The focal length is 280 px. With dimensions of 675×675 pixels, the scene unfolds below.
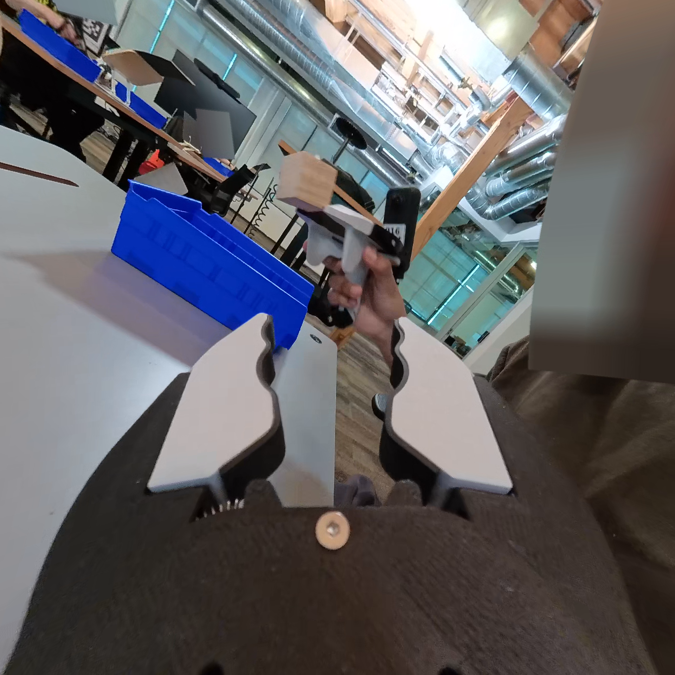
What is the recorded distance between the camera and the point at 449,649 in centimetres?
3.8

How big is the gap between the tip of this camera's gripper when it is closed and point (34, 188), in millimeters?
545

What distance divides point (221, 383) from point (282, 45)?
20.529ft

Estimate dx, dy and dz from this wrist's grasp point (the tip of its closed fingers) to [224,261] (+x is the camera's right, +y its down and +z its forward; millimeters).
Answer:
(-155, -96, 248)

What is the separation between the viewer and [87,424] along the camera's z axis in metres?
0.19

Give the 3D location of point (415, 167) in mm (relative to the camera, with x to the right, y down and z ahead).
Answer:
(1332, -2913, 4843)

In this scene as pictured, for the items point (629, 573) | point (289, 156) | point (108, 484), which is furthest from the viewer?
point (289, 156)

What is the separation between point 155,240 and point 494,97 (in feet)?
10.86

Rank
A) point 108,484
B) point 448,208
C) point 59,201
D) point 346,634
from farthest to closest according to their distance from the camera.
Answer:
point 448,208 > point 59,201 > point 108,484 > point 346,634

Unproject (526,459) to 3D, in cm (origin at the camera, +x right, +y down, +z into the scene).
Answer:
(4.4, 2.8, 6.6)

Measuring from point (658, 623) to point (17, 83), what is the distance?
3202 mm

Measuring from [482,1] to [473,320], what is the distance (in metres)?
3.77

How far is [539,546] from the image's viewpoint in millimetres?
52

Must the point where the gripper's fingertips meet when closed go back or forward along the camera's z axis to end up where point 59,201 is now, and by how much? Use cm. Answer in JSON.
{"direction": "forward", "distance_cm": 27.7}

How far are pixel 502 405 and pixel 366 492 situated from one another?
1.320 feet

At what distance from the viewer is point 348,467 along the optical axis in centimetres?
160.4

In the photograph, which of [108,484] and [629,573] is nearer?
[108,484]

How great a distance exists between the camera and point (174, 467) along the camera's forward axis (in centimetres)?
6.4

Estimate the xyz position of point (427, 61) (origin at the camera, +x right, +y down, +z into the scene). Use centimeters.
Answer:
(109.4, -336.4, 345.0)

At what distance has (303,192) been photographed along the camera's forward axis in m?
0.26

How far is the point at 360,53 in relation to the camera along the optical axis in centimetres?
383.4

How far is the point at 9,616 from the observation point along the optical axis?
11.6cm

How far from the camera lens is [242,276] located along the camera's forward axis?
40.1 centimetres

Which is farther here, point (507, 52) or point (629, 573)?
point (507, 52)

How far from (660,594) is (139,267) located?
0.57 meters

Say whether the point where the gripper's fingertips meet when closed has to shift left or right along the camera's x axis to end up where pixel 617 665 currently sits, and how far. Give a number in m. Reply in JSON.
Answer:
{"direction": "right", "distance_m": 0.040}

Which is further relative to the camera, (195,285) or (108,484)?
(195,285)
